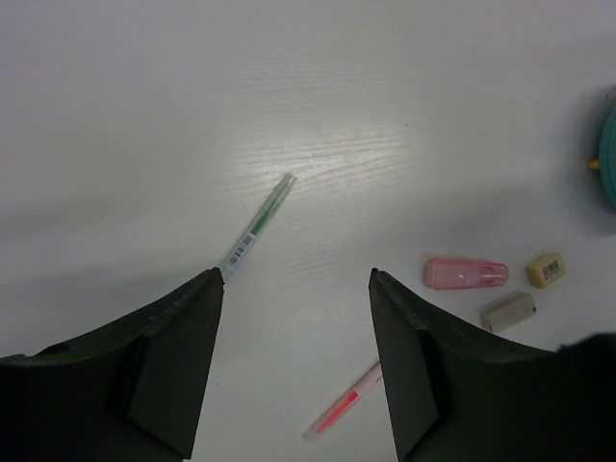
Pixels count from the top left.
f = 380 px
the pink pen at [345, 400] from gripper fingertips ... 8 in.
the green pen at [258, 222] forward offset from the fingertips along the gripper's pointing direction ... 4 in.
the green pen at [258, 222] left-right relation to gripper ... Left.
